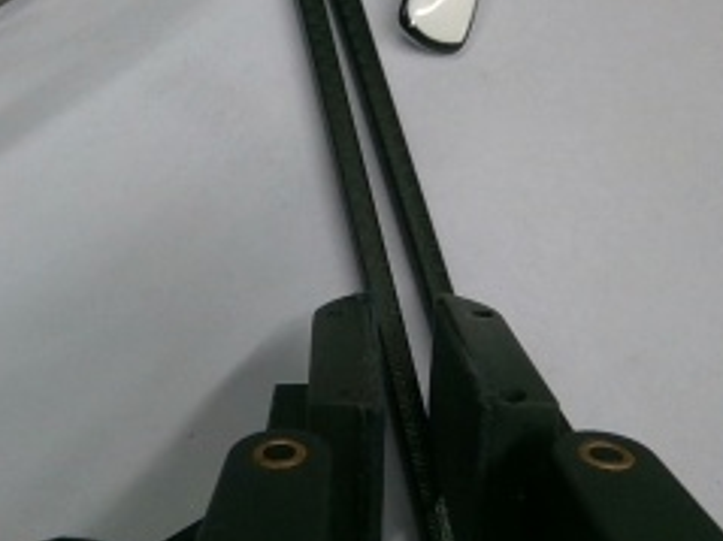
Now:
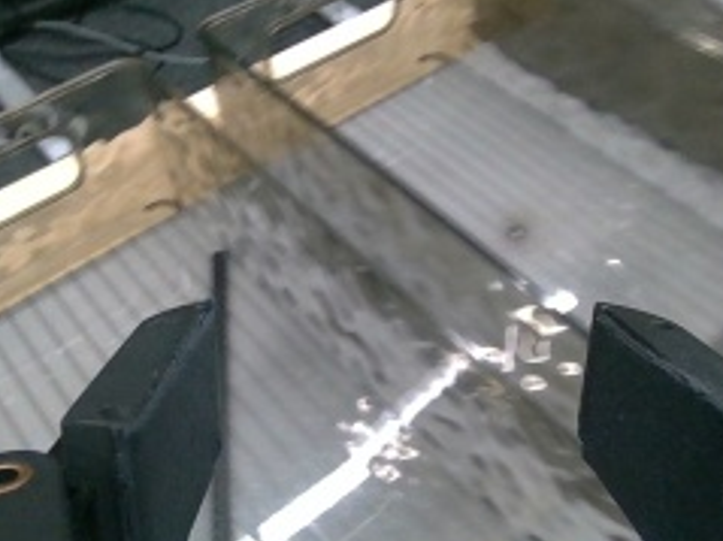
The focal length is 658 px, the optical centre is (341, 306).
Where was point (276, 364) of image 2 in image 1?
out of view
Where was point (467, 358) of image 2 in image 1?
out of view
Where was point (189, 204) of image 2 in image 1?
out of view
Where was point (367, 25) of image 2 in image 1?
out of view
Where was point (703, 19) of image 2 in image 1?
out of view
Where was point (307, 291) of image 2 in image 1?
out of view
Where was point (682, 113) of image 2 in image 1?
out of view
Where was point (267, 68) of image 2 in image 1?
out of view
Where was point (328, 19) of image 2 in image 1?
out of view
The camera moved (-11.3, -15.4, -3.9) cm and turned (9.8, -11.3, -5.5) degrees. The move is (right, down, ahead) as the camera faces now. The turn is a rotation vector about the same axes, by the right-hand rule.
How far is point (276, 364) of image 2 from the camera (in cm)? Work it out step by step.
In image 1: out of view, so can't triangulate
Estimated depth ≈ 26.0 cm
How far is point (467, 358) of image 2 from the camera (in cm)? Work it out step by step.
In image 1: out of view, so can't triangulate
Estimated depth ≈ 18.1 cm
